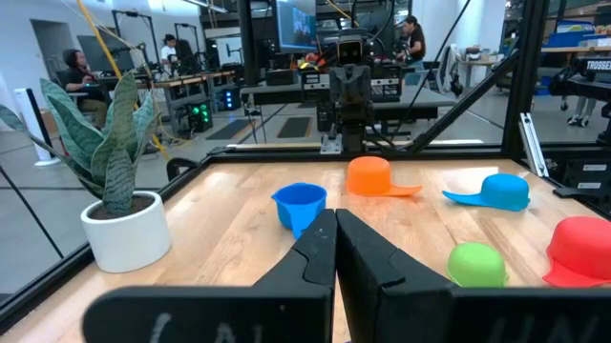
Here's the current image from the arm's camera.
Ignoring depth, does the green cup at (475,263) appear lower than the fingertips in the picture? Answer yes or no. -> Yes
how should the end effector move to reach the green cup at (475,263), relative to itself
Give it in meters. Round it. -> 0.18 metres right / 0.15 metres down / 0.19 metres forward
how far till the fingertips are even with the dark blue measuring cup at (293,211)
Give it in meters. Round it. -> 0.30 metres
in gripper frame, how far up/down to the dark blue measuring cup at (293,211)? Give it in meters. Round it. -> 0.14 metres down
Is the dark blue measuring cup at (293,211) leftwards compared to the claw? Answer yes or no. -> Yes
